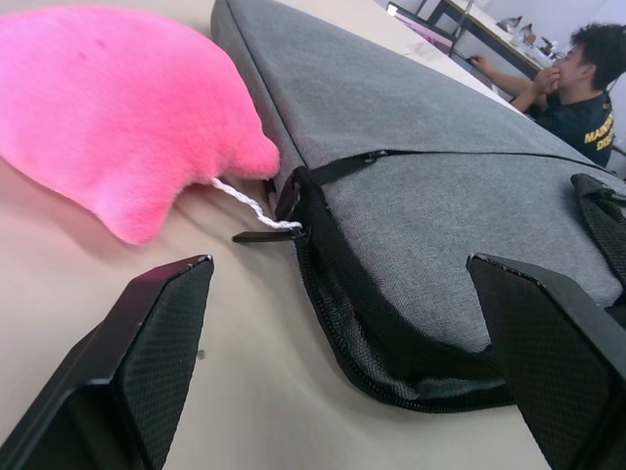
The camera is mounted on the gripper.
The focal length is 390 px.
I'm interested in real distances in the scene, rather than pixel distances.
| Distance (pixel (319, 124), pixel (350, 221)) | 5.9 cm |
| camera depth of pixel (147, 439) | 6.3 cm |
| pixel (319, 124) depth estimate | 18.4 cm |
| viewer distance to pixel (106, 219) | 12.5 cm |
